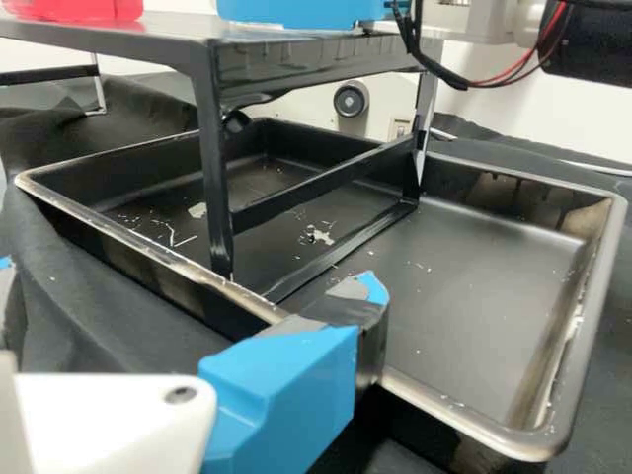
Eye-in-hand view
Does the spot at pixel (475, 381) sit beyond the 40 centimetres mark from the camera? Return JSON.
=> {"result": false}
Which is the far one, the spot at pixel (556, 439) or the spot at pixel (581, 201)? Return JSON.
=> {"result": "spot at pixel (581, 201)"}
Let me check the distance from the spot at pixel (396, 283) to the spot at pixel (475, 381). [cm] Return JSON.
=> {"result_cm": 8.6}
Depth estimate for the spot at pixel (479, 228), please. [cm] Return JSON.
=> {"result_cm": 36.8}
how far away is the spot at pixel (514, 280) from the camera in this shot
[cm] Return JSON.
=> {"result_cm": 30.2}
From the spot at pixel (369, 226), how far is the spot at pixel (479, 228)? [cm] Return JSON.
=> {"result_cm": 9.4}
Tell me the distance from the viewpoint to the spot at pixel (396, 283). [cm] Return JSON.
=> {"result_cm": 29.5}
